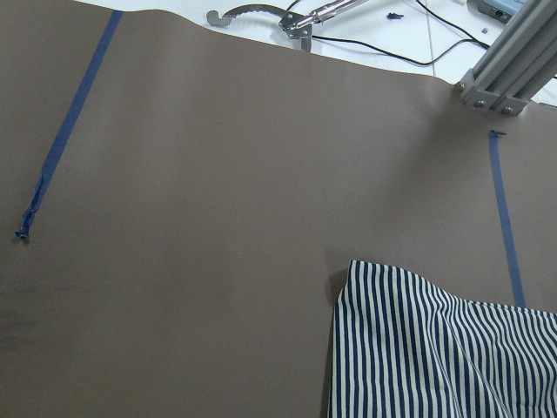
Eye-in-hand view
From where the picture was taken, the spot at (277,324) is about 29.5 cm away.
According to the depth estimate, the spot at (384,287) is 31.5 cm from the camera.
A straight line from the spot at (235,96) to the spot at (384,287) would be 22.0 cm long.
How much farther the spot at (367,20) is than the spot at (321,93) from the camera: 23.4 cm.
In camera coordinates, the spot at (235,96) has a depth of 38.5 cm.
